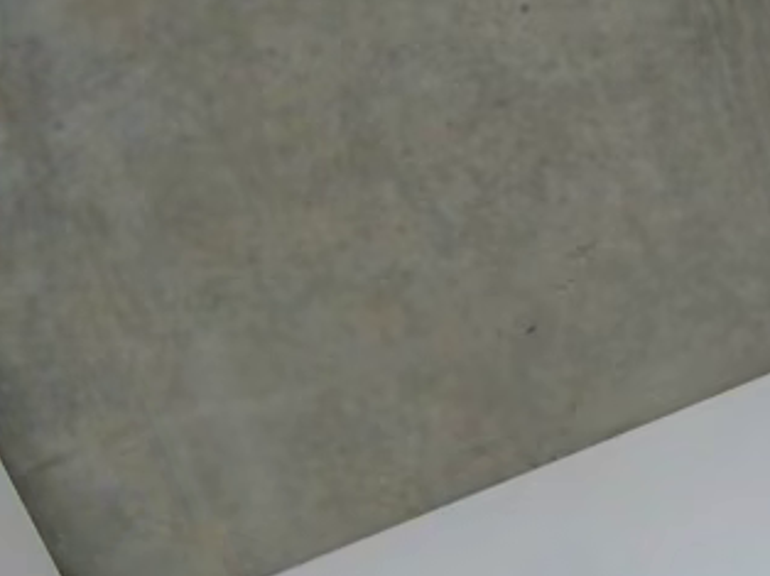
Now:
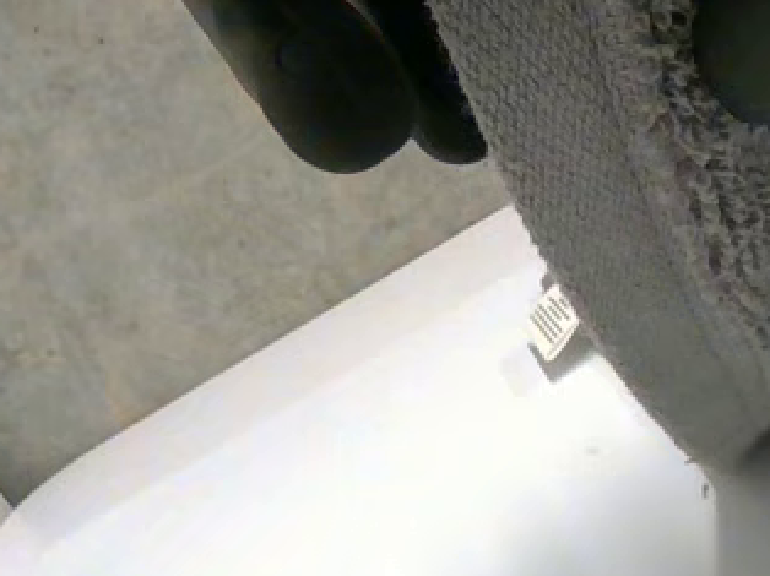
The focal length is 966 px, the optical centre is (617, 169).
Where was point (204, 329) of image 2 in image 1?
[296, 520]
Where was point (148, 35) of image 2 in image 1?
[294, 259]
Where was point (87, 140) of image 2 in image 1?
[225, 344]
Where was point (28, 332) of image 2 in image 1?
[144, 502]
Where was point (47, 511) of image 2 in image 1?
out of view
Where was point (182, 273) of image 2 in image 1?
[286, 469]
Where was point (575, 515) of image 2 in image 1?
out of view
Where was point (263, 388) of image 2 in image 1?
out of view
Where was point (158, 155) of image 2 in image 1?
[284, 364]
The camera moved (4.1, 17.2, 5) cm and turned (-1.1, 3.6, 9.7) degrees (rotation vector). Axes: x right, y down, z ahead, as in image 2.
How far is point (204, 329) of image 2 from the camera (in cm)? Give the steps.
Match in image 1: (296, 520)
Lens distortion: small
Corrected for the turn = (296, 520) rotated by (1.1, -3.6, -9.7) degrees = (294, 561)
Parallax in y = 561 − 329 = 232 px
Pixels from centre = 561 − 169 = 392 px
Depth = (focal length × move down − pixels from centre × move ahead) ÷ parallax = (966 × 17.2 − 392 × 5) ÷ 232 = (16615.2 − 1960) ÷ 232 = 14655.2 ÷ 232 = 63.2 cm
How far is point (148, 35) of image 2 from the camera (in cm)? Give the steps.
Match in image 1: (294, 259)
Lens distortion: small
Corrected for the turn = (294, 259) rotated by (1.1, -3.6, -9.7) degrees = (245, 302)
Parallax in y = 302 − 35 = 267 px
Pixels from centre = 302 − 169 = 133 px
Depth = (focal length × move down − pixels from centre × move ahead) ÷ parallax = (966 × 17.2 − 133 × 5) ÷ 267 = (16615.2 − 665) ÷ 267 = 15950.2 ÷ 267 = 59.7 cm
